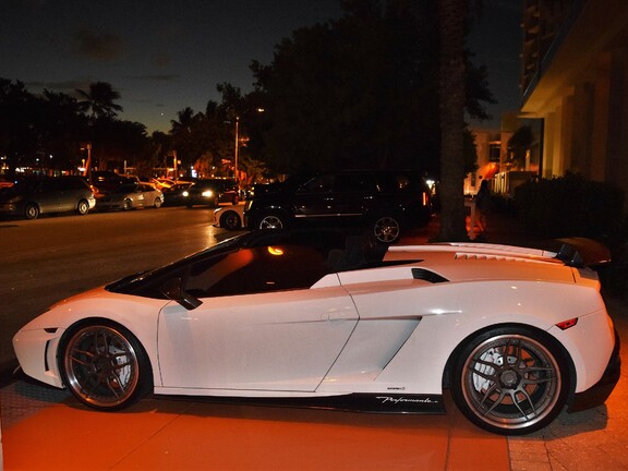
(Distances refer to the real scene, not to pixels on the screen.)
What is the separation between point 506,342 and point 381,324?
0.86 m

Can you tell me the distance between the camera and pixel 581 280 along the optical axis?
4.61 m

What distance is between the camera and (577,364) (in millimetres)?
4397

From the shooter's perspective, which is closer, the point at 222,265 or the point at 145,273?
the point at 145,273

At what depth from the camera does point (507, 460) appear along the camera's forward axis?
4.20m

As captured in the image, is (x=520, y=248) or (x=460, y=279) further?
(x=520, y=248)

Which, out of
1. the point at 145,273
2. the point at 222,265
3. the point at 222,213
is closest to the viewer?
the point at 145,273

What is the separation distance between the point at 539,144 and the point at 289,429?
58.6m

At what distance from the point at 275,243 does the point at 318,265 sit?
0.47 meters

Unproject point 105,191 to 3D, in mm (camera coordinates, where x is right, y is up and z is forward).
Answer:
(-11394, 2411, 35886)

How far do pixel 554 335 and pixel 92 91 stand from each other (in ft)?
258

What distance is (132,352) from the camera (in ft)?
16.2

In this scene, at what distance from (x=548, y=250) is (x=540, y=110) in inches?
1629

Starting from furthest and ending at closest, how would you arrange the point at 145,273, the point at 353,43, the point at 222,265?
the point at 353,43, the point at 222,265, the point at 145,273

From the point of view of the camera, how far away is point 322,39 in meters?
31.9

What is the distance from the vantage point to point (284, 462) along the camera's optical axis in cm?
422

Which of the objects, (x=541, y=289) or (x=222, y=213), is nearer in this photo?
(x=541, y=289)

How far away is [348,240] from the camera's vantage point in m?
5.50

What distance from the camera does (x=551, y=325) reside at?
4.37 metres

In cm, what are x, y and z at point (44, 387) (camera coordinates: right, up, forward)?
(-227, -128, 553)

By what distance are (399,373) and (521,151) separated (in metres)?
79.7

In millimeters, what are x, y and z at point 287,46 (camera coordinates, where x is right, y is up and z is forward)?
(-1400, 9929, 34394)

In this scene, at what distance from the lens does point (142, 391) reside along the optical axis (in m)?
4.97
